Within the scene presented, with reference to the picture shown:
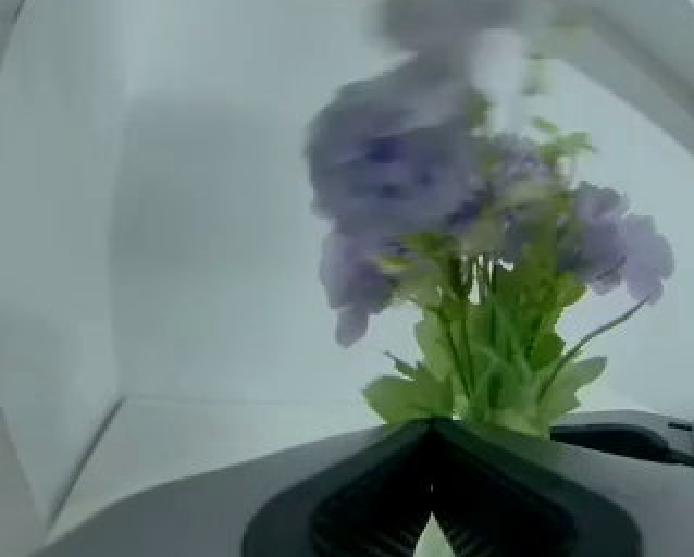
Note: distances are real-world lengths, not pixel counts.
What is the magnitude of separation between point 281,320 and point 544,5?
23.94 inches

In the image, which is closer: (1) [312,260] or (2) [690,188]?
(1) [312,260]

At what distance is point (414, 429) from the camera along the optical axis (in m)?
0.096

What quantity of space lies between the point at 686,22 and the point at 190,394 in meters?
0.960

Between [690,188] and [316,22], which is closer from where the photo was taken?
[316,22]

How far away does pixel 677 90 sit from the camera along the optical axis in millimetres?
439

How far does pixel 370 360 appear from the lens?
42.7 centimetres

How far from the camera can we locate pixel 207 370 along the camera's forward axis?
1.284 ft

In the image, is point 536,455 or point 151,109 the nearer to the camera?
point 536,455

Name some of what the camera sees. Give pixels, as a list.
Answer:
- green stems (471,344)

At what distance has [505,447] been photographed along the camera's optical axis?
76mm

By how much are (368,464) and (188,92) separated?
0.387 m

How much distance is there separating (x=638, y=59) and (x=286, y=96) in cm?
67.1

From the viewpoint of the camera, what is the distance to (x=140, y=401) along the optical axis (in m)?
0.382

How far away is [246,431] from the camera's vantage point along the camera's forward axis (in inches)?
16.15

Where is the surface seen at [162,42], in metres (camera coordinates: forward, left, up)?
(0.297, 0.211, 0.247)

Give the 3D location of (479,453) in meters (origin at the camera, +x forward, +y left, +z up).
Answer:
(0.076, -0.033, -0.047)

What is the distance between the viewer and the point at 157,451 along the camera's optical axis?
380 millimetres
